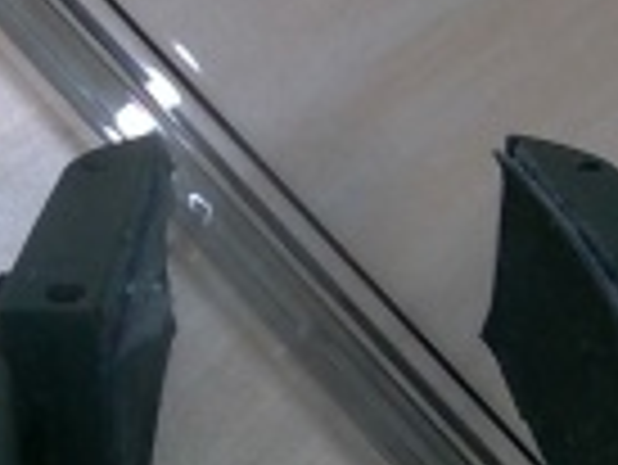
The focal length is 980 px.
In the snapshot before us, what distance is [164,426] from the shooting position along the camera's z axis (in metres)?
0.112

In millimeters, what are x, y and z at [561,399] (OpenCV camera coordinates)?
(21, 14, 87)

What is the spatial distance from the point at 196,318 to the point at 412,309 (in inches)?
1.11

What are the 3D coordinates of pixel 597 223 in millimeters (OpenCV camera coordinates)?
(23, -1, 82)

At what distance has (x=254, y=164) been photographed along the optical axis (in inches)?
4.99

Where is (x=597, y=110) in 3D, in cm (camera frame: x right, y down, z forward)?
(4.3, -1.8, 14.9)

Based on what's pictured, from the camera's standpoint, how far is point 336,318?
0.403 ft

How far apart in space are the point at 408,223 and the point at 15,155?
0.051 meters

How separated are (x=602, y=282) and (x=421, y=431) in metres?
0.050

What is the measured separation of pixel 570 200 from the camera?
86mm

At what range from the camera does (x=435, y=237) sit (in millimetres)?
132

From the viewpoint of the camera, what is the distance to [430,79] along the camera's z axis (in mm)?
141

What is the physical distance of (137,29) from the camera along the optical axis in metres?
0.128

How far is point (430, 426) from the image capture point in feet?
0.401

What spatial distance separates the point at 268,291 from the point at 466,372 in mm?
27

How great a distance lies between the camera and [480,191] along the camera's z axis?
137 mm
